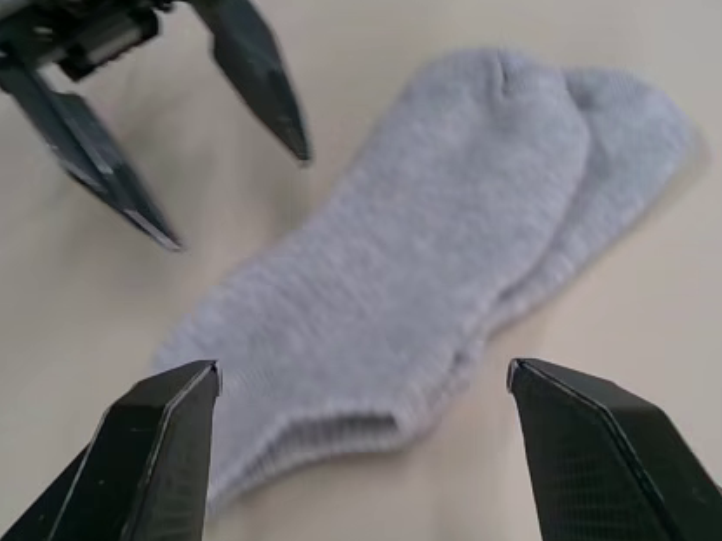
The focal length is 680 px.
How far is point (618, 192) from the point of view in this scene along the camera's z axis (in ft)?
0.696

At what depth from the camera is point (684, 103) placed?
23.4 centimetres

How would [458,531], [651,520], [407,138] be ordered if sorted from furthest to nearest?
1. [407,138]
2. [458,531]
3. [651,520]

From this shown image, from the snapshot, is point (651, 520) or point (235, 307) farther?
point (235, 307)

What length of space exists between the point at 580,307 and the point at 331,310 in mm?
69

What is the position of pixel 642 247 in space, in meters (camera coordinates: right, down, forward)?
(0.080, -0.006, 0.199)

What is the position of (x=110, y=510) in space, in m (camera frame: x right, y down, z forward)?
(-0.024, 0.022, 0.062)

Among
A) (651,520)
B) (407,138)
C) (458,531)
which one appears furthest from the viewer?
(407,138)

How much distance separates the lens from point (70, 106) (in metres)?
0.187

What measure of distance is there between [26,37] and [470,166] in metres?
0.134

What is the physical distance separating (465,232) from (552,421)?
0.115 metres

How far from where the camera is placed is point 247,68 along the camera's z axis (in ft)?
0.687

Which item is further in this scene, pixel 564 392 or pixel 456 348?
pixel 456 348

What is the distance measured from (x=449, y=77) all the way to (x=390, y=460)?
0.444 feet

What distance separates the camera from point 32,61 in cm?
18.9

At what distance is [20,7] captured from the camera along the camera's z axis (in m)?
0.183

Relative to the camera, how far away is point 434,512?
16.1 cm

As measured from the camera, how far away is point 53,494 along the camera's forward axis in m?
0.065

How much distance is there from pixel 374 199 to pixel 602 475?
157 mm

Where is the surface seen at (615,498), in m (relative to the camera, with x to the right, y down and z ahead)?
(0.026, 0.024, 0.070)

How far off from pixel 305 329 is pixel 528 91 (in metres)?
0.106

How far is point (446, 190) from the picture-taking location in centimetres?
21.5

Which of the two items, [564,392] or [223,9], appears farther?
[223,9]
